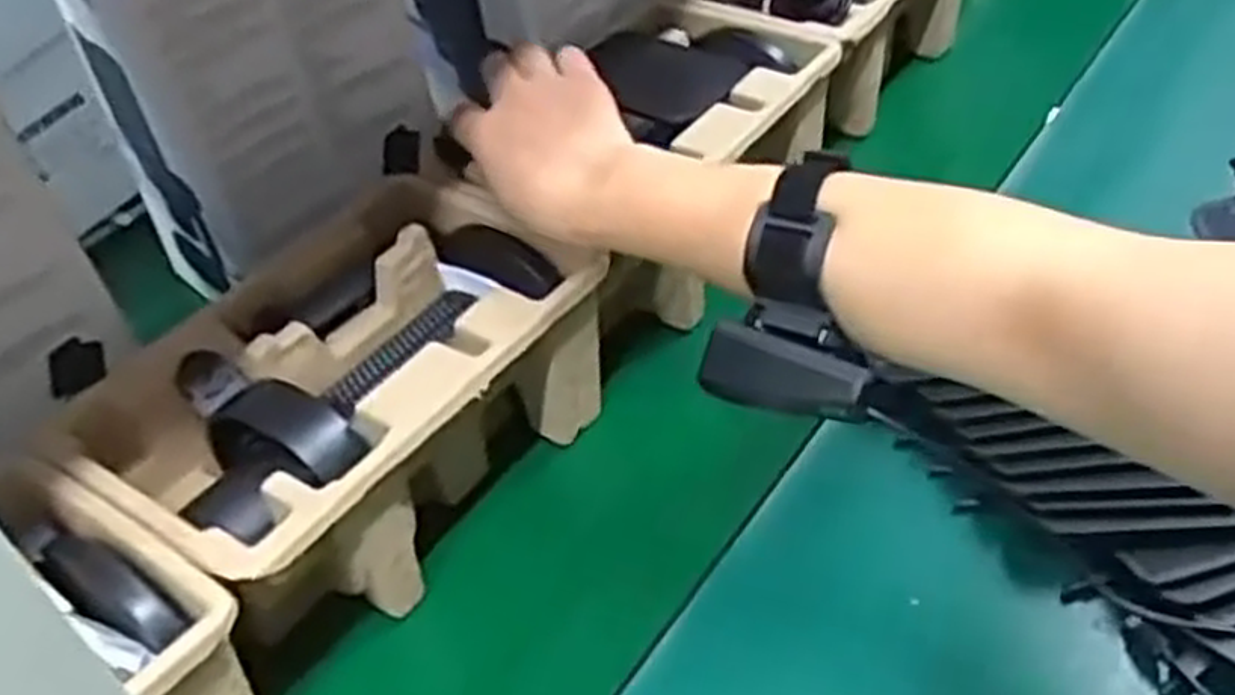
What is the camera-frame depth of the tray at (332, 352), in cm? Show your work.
Edges: (510, 220), (183, 555)
Real size across the line of sight ≈ 22.5 cm
Size in the image = √((510 - 183)² + (555 - 220)²) = 468 px
Focal length ≈ 1110 px
Distance from the camera = focal length · real size / size in the image = 1110 · 22.5 / 468 = 53.4 cm
